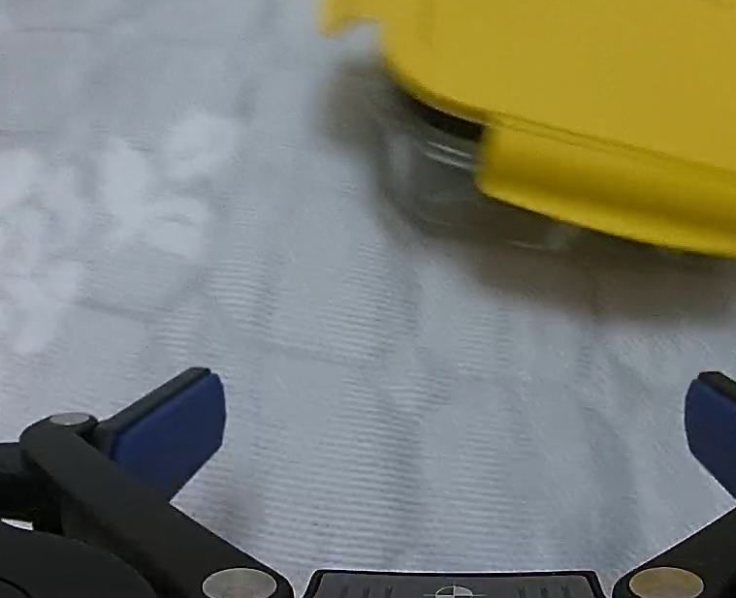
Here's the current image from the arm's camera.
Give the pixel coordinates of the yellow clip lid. column 597, row 76
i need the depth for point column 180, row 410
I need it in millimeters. 126 mm.
